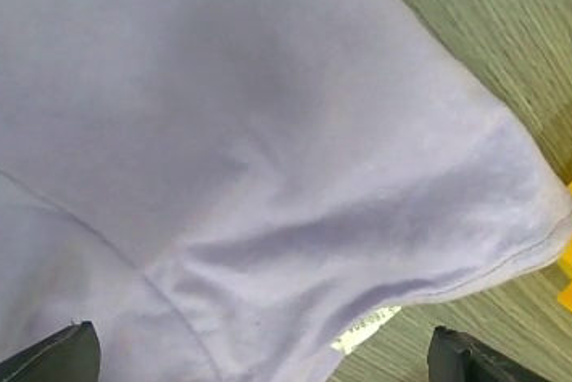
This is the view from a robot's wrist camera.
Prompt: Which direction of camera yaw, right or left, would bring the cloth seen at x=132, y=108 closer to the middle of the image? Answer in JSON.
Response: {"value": "left"}

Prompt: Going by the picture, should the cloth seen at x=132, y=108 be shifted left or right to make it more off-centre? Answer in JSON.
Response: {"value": "left"}

